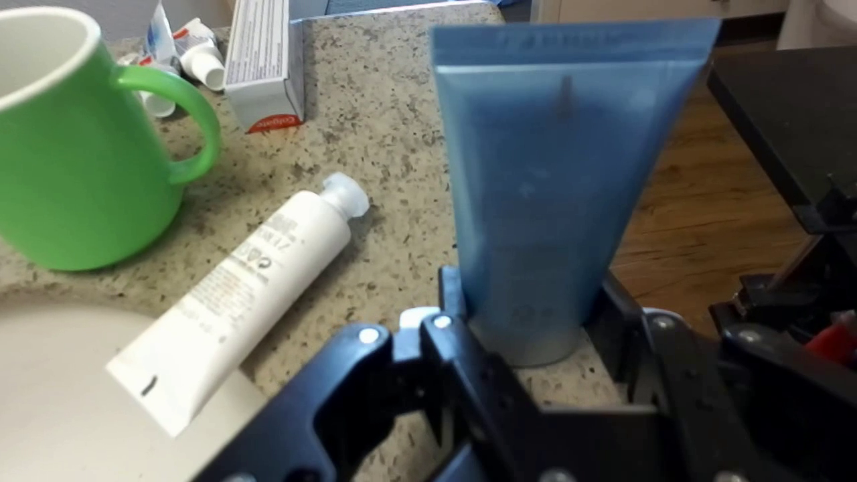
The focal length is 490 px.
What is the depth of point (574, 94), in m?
0.10
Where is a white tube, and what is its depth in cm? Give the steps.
Position in the image: (174, 365)
Edge pixels: (139, 402), (360, 188)
Size in pixels = sqrt((360 - 139)^2 + (402 - 188)^2) = 308 px
Real size: about 11.2 cm
Distance from the camera = focal length * real size / size in pixels = 490 * 11.2 / 308 = 17.8 cm
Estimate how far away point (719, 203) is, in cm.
141.3
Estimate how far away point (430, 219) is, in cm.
22.8
